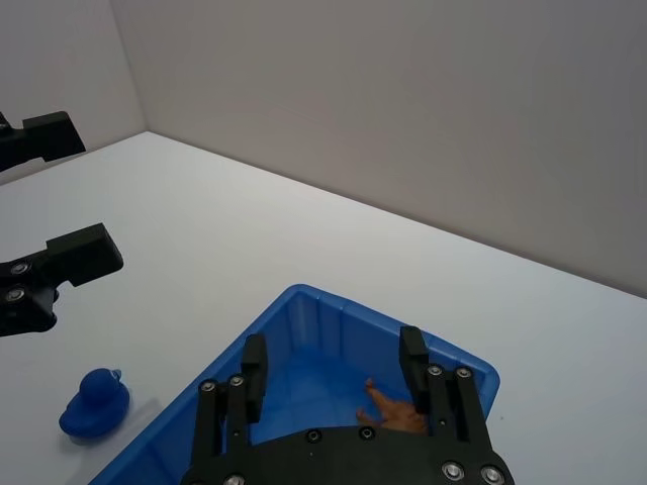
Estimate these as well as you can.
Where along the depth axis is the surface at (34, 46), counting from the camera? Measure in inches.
25.4 in.
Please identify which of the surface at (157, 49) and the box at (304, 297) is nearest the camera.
The box at (304, 297).
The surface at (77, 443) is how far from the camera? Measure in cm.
31.9 cm.
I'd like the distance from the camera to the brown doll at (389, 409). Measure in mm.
293 mm.
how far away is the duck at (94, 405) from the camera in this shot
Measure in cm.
31.3 cm.
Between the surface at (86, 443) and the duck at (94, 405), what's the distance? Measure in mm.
35 mm.
